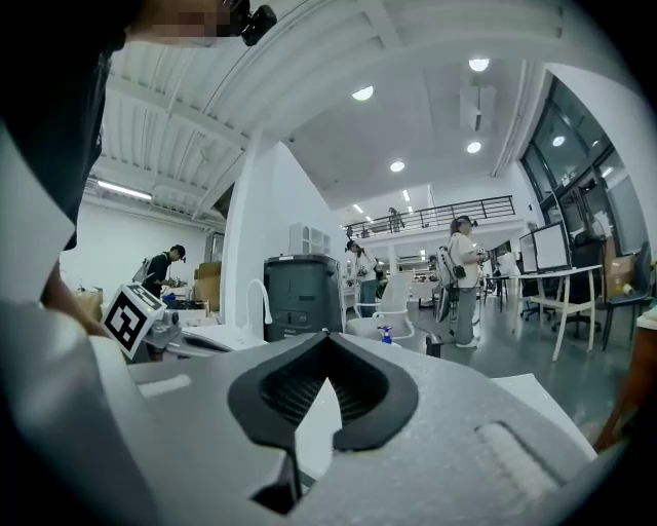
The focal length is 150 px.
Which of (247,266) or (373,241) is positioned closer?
(247,266)

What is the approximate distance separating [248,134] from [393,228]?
566.6cm

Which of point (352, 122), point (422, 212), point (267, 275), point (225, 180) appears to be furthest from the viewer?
point (422, 212)

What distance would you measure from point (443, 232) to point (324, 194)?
16.590ft

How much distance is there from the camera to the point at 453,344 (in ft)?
4.877

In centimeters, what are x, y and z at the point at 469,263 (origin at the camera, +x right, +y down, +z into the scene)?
(152.9, 4.3, 134.7)

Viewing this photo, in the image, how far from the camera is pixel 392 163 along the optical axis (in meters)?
4.869

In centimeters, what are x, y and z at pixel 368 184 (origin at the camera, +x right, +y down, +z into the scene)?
(164.5, -314.1, 602.6)

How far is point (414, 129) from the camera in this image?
348.1 cm

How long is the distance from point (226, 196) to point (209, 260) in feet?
4.063

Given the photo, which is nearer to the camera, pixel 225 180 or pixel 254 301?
pixel 254 301

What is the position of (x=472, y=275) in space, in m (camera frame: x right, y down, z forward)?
(1.553, 0.176, 1.319)

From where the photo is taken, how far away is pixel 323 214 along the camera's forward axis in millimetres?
3751

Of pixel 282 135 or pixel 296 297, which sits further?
pixel 282 135

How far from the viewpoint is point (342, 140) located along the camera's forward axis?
418.3 centimetres

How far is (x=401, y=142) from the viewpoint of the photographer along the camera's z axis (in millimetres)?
4005

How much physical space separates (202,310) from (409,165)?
22.251 feet

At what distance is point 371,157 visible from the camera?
4.767 metres

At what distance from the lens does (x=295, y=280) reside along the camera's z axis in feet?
3.766

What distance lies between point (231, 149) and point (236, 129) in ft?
1.059

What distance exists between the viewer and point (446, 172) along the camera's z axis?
4604 millimetres

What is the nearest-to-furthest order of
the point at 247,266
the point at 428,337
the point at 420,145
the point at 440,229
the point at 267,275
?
the point at 428,337, the point at 247,266, the point at 267,275, the point at 420,145, the point at 440,229

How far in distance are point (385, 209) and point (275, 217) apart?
203.65 inches
